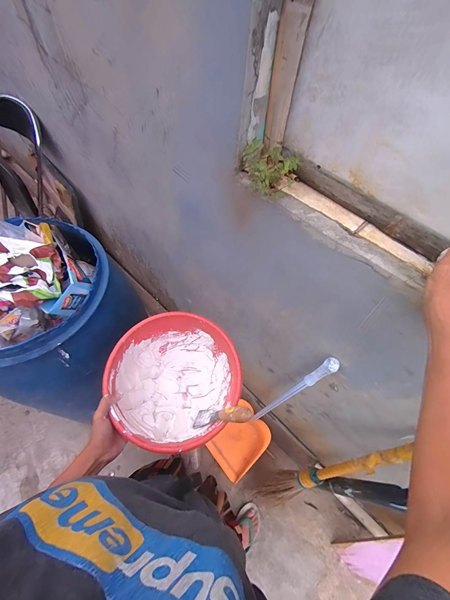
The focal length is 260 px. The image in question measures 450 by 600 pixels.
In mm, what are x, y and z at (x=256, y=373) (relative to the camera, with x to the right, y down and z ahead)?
(132, 310, 1076)

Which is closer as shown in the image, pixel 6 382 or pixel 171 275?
pixel 6 382

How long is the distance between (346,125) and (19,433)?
158.8 centimetres

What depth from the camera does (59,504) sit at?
0.226 m

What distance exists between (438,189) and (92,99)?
2.783 feet

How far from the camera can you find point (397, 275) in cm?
39.6

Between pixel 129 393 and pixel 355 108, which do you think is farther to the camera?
pixel 129 393

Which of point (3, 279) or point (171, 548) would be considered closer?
point (171, 548)

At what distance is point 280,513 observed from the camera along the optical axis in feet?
3.586

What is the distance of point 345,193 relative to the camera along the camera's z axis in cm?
45.5

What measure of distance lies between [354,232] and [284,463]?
1101 mm

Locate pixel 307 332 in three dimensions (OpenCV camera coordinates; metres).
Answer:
(0.214, 0.084, 0.664)

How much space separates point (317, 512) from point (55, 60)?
183.0 centimetres

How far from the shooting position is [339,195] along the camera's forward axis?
464 millimetres

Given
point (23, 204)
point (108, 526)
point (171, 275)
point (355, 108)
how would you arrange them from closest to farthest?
point (108, 526), point (355, 108), point (171, 275), point (23, 204)

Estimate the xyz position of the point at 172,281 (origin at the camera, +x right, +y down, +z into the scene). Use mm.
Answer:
(-226, -80, 1109)

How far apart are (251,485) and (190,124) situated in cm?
133.0

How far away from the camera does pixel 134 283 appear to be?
1489 mm

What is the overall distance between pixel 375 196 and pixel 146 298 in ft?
4.155

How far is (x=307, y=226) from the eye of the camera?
46.1 cm

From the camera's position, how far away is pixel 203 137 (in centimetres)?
60.2

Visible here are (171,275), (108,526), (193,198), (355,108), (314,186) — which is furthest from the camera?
(171,275)

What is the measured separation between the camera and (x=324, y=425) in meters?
0.902
